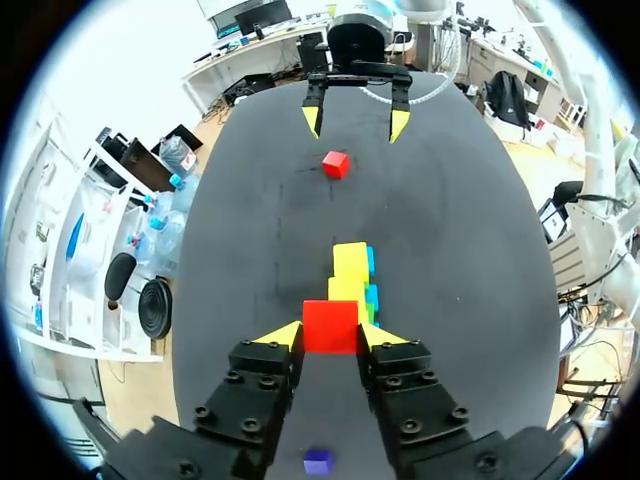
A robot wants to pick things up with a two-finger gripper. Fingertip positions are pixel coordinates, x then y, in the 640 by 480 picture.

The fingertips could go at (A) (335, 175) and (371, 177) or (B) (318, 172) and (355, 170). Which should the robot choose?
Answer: B

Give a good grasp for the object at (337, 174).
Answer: [[314, 174], [359, 162]]

